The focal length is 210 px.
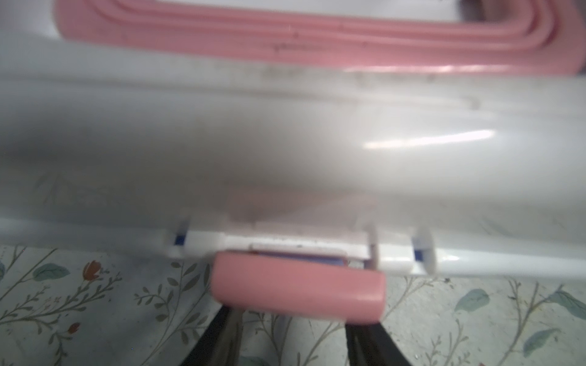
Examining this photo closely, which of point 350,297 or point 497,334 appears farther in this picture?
point 497,334

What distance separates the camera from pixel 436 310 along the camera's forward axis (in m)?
0.134

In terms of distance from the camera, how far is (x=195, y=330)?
128mm

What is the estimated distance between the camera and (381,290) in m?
0.060

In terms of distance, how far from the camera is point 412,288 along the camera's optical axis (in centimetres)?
13.8

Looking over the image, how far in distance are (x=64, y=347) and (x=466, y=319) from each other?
248 millimetres

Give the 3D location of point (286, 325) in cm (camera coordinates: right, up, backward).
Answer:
(-0.4, -8.4, -12.9)

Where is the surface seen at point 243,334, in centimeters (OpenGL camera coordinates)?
(-1.6, -4.7, -6.8)

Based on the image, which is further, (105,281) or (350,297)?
(105,281)

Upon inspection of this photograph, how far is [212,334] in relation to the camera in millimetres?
64

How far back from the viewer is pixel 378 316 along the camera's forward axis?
60 millimetres

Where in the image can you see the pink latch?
(297, 289)

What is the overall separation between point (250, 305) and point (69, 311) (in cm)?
15.1

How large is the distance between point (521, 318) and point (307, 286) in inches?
6.68

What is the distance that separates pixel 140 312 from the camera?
0.428 feet

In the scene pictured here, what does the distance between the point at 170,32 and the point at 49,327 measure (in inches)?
7.25

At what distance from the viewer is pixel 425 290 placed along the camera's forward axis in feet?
0.453
